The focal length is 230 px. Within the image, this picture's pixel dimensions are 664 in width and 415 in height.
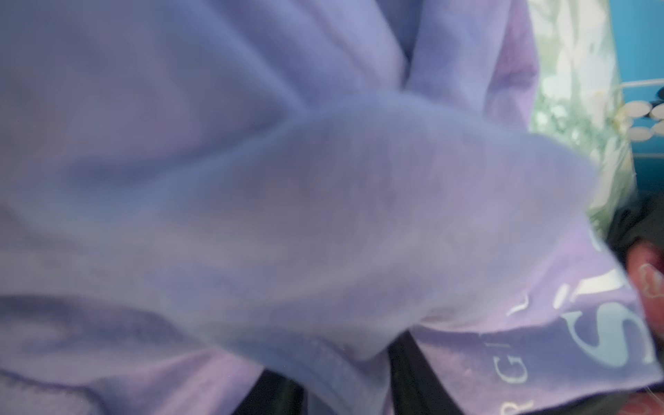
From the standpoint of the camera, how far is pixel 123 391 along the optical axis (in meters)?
0.080

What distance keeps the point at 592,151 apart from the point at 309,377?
1.120 feet

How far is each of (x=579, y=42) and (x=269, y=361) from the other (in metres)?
0.306

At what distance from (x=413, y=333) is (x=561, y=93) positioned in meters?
0.228

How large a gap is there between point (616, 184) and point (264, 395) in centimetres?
44.0

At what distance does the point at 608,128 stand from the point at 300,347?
371mm

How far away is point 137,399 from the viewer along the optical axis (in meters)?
0.082

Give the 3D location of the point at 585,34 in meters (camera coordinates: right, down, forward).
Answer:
(0.208, -0.129, 0.200)

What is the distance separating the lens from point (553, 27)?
0.176m

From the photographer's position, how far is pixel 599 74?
0.734 feet

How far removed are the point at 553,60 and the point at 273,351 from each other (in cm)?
26.2

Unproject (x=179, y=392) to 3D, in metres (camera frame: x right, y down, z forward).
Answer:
(-0.060, 0.067, 0.085)

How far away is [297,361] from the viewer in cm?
6.2

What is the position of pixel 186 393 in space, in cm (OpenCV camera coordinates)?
(-5.8, 6.9, 8.6)

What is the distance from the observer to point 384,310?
6.8 cm

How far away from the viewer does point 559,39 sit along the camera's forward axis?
183mm

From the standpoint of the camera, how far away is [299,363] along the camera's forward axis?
0.202 ft

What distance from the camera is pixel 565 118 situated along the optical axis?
0.209 meters
